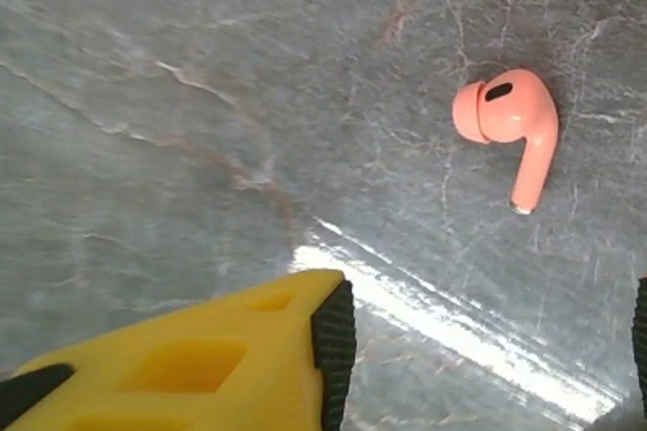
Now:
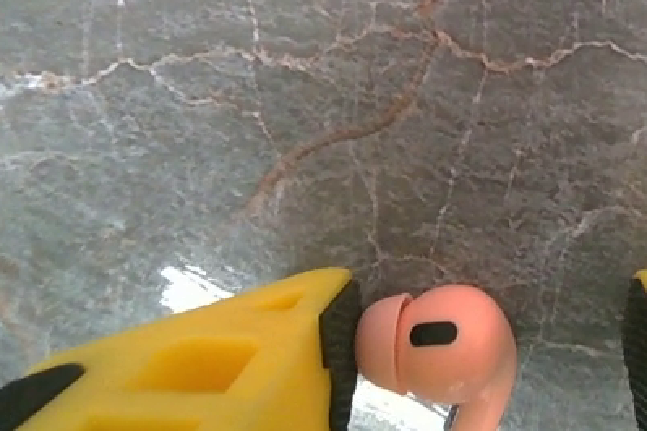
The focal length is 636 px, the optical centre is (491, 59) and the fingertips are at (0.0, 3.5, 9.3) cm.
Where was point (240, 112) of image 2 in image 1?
out of view
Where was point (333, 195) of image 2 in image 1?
[434, 24]
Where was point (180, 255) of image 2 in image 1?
[342, 72]
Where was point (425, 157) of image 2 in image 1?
out of view
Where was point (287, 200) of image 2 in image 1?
[406, 30]
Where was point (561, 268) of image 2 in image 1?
[585, 61]
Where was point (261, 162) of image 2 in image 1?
[389, 7]
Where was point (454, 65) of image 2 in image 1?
out of view
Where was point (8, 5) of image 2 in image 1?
out of view
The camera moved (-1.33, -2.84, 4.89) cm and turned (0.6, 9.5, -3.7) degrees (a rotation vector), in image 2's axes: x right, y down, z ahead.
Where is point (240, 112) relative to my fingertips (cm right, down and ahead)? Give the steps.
In image 1: out of view, so can't triangulate
Estimated depth: about 9.3 cm
Right of the camera = (x - centre x) * depth / focal length = (240 - 491) * 9.3 / 636 = -3.7 cm
Down from the camera = (y - centre y) * depth / focal length = (112 - 59) * 9.3 / 636 = 0.8 cm
Offset = (right, down, depth) - fingertips = (-3.7, 0.8, 9.3) - (0.0, 3.5, 9.3) = (-3.7, -2.7, 0.0) cm
If I closed now, would that point be between the fingertips? no
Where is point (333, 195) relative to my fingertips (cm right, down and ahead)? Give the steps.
In image 1: (434, 24)
Lens distortion: small
Corrected for the turn = (434, 24) rotated by (-0.6, -9.5, 3.7) degrees = (327, 23)
Shift in y = 23 - 195 = -172 px
Pixels from centre = 23 - 59 = -36 px
Depth = (focal length * move down - pixels from centre * move ahead) / shift = (636 * (-2.84) - (-36) * 4.89) / (-172) = (-1806.24 - (-176.04)) / (-172) = -1630.2 / (-172) = 9.5 cm
Right of the camera = (x - centre x) * depth / focal length = (333 - 491) * 9.5 / 636 = -2.4 cm
Down from the camera = (y - centre y) * depth / focal length = (195 - 59) * 9.5 / 636 = 2.0 cm
Offset = (right, down, depth) - fingertips = (-2.4, 2.0, 9.5) - (0.0, 3.5, 9.3) = (-2.4, -1.5, 0.2) cm
If I closed now, would that point be between the fingertips? maybe
